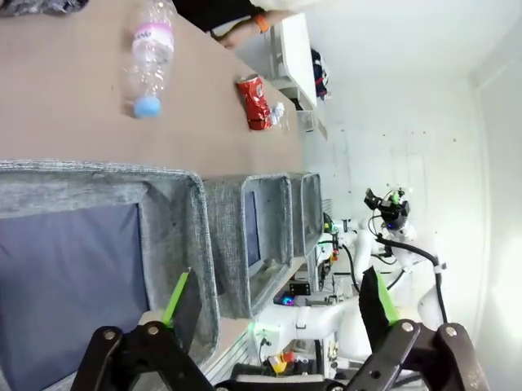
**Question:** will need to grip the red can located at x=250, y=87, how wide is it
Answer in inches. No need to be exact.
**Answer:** roughly 2 inches

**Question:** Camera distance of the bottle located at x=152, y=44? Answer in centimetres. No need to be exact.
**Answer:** roughly 30 centimetres

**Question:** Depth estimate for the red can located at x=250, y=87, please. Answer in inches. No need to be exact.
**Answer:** roughly 23 inches

